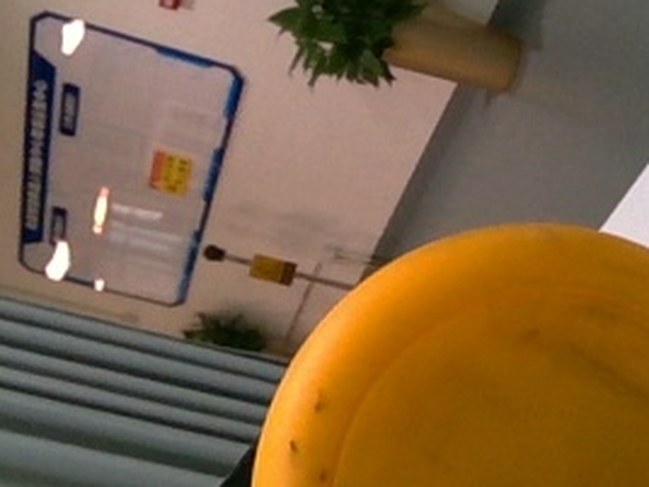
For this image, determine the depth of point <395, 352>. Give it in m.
Maybe 0.069 m.
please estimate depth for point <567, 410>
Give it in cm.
6.8 cm, roughly.
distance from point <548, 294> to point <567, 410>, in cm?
The distance is about 0.8 cm.
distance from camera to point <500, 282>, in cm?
That's 7.0 cm.
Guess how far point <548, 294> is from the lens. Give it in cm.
Around 6.9 cm.
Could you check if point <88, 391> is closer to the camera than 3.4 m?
yep
